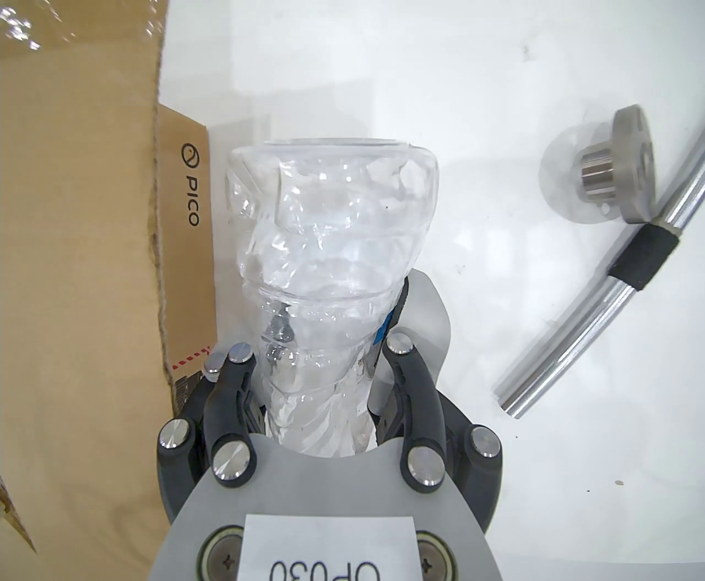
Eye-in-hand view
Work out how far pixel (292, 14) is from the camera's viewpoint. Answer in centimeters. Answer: roughly 17.7 cm
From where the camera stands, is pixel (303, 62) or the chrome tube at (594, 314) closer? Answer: the chrome tube at (594, 314)
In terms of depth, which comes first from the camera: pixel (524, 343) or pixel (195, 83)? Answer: pixel (524, 343)
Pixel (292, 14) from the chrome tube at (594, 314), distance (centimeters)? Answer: roughly 27.9 cm
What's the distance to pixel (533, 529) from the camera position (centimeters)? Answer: roughly 18.0 cm
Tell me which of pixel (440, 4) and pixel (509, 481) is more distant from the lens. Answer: pixel (509, 481)
